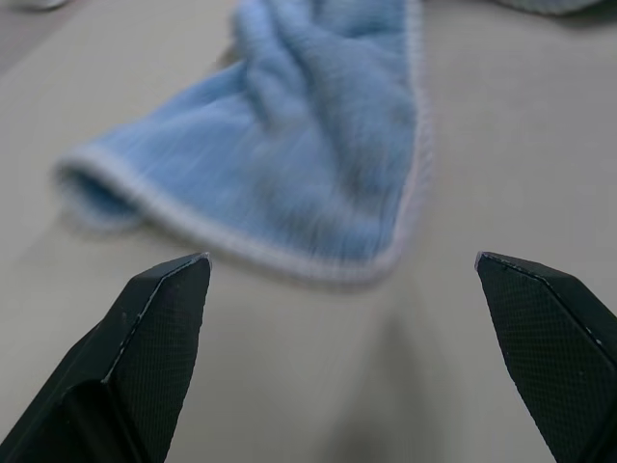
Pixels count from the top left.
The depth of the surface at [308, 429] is 111 mm.
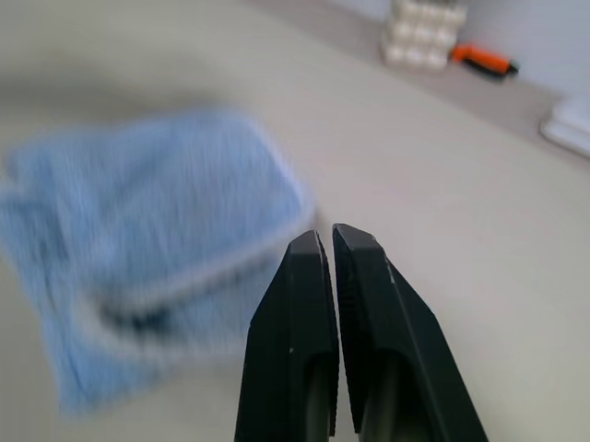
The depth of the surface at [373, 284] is 68 mm.
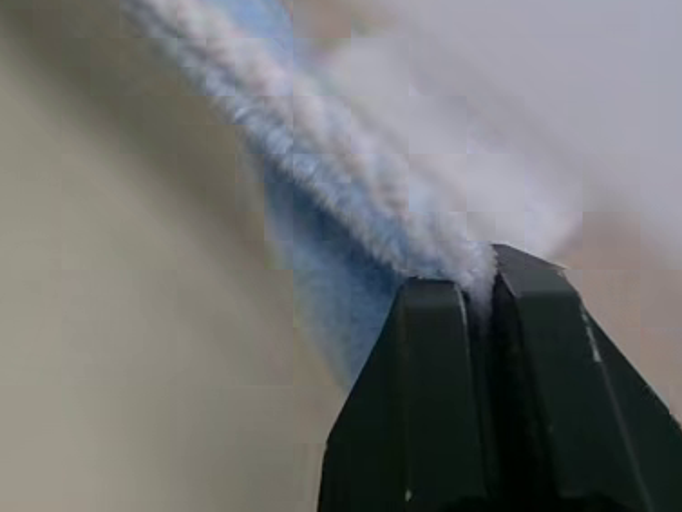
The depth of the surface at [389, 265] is 90 mm.
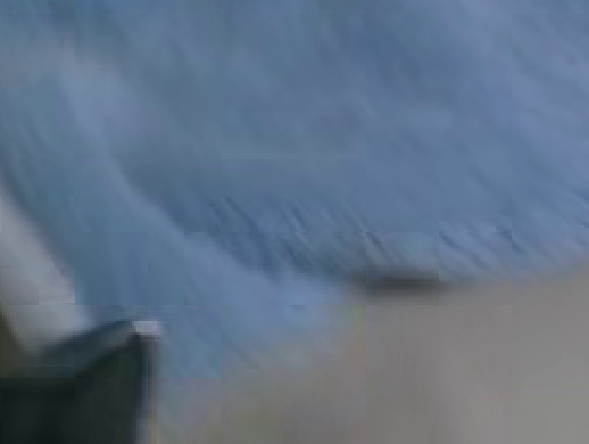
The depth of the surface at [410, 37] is 193 mm.
